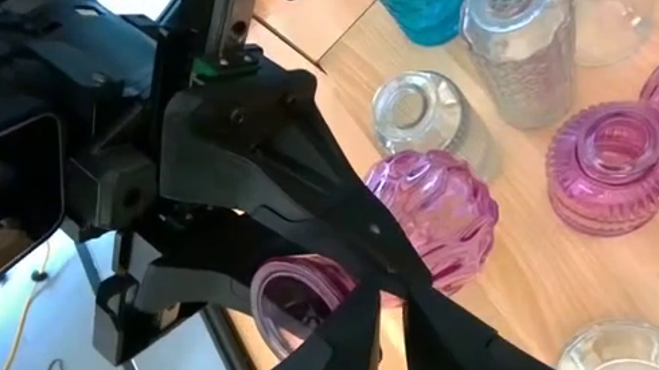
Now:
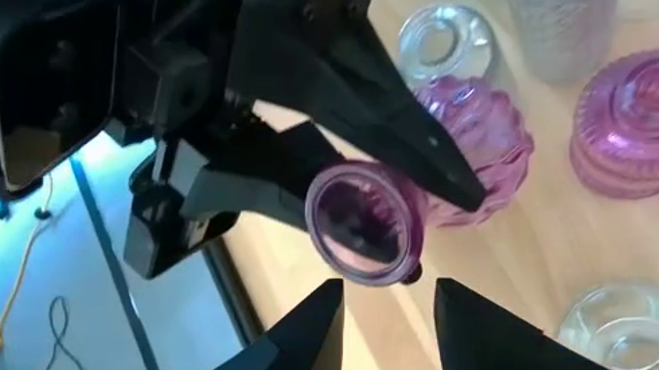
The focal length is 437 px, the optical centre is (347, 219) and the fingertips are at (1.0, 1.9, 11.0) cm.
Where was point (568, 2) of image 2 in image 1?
[527, 63]
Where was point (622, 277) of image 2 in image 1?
[611, 316]
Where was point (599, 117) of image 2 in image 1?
[567, 168]
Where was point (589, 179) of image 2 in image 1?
[569, 220]
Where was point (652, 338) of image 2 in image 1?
out of view
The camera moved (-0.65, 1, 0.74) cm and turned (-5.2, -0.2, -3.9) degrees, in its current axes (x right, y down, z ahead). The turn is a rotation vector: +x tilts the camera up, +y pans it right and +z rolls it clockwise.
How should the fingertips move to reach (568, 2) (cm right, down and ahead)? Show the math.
Same point in image 1: (527, 63)
Lens distortion: small
With the camera's turn undone = (527, 63) rotated by (5.2, 0.2, 3.9) degrees = (547, 30)
Shift in y = 30 - 2 = 28 px
Pixels from centre = 30 - 219 = -189 px
Depth = (focal length * move down - pixels from centre * move ahead) / shift = (437 * 1 - (-189) * 0.74) / 28 = (437 - (-139.86)) / 28 = 576.86 / 28 = 20.6 cm
Right of the camera ≈ 10.6 cm
Down from the camera ≈ -10.4 cm
From the fingertips = (right, down, depth) - fingertips = (10.6, -10.4, 20.6) - (1.0, 1.9, 11.0) = (9.6, -12.3, 9.6) cm
Is that point where the fingertips would close? no
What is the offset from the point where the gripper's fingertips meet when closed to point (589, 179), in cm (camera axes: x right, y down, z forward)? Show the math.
Same point in image 1: (569, 220)
Lens distortion: small
With the camera's turn undone = (569, 220) rotated by (5.2, 0.2, 3.9) degrees = (572, 195)
Shift in x = 572 - 589 = -17 px
Pixels from centre = 572 - 347 = 225 px
Depth = (focal length * move right - pixels from centre * move ahead) / shift = (437 * (-0.65) - 225 * 0.74) / (-17) = (-284.05 - 166.5) / (-17) = -450.55 / (-17) = 26.5 cm
Right of the camera ≈ 14.9 cm
Down from the camera ≈ -2.5 cm
From the fingertips = (right, down, depth) - fingertips = (14.9, -2.5, 26.5) - (1.0, 1.9, 11.0) = (13.9, -4.4, 15.5) cm
Is that point where the fingertips would close? no
